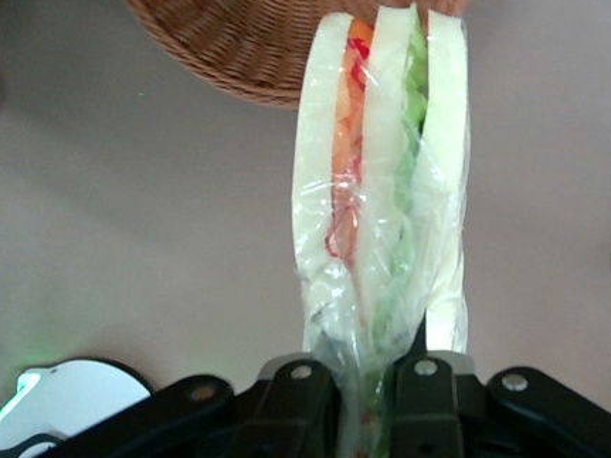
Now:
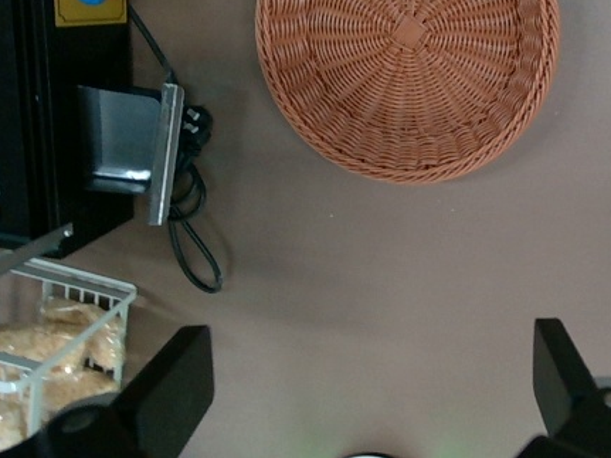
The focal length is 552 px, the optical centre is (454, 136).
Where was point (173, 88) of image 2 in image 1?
out of view
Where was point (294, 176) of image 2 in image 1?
[108, 29]
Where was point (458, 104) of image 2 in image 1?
hidden
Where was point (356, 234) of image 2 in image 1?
[165, 126]
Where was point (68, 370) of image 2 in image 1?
out of view
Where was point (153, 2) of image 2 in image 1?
out of view
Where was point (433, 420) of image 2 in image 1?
[192, 350]
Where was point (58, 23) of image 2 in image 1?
out of view
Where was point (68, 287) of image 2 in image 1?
out of view
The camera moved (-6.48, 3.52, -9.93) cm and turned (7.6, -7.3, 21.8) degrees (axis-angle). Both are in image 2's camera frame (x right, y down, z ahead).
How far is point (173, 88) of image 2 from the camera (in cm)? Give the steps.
In image 1: out of view, so can't triangulate
Estimated depth ~ 53.9 cm
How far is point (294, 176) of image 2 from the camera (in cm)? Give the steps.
In image 1: (108, 29)
Lens distortion: small
Corrected for the turn = (108, 29) rotated by (-7.6, 7.3, -21.8) degrees = (198, 220)
Shift in x = 198 - 294 = -96 px
Pixels from centre = 198 - 454 = -256 px
Depth = (focal length * move right - pixels from centre * move ahead) / shift = (552 * (-6.48) - (-256) * (-9.93)) / (-96) = (-3576.96 - 2542.08) / (-96) = -6119.04 / (-96) = 63.7 cm
